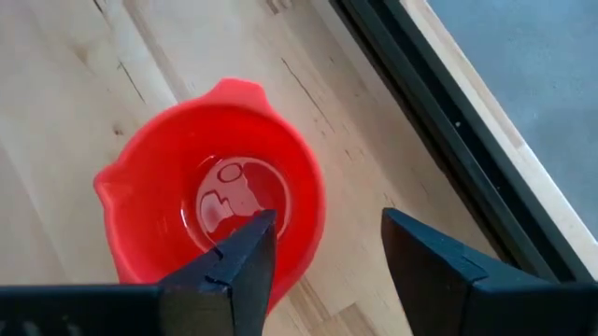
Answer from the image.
What lateral offset separates the red cup seen at (210,201) from the gripper's fingertips in metres?
Left 0.055 m
What is the depth gap between the gripper fingertips and the red cup seen at (210,201), along the approach direction only in metres?
0.033 m
